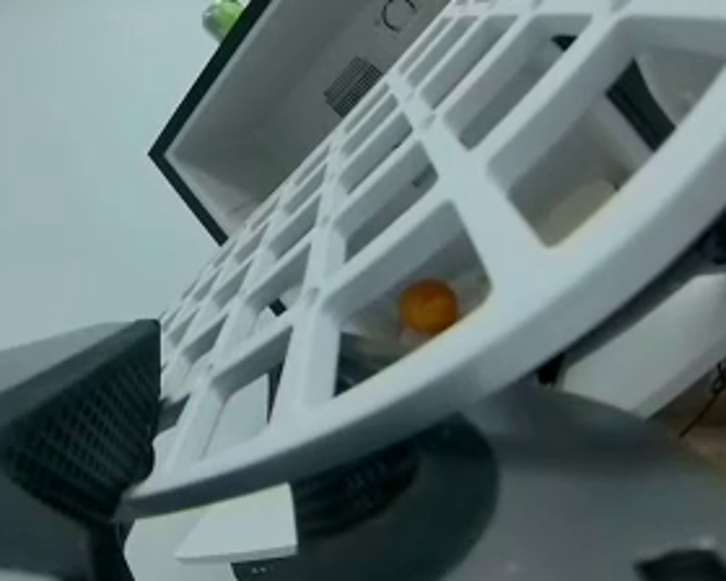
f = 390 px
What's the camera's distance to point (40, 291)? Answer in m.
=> Maybe 0.759 meters.
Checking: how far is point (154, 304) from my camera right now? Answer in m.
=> Close to 0.871 meters.
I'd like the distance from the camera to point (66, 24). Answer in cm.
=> 83.0 centimeters, roughly.
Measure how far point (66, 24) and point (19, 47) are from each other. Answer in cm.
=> Straight line: 19.0 centimeters.
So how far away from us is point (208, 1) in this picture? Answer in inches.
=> About 41.4 inches.
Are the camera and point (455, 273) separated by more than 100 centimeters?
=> No
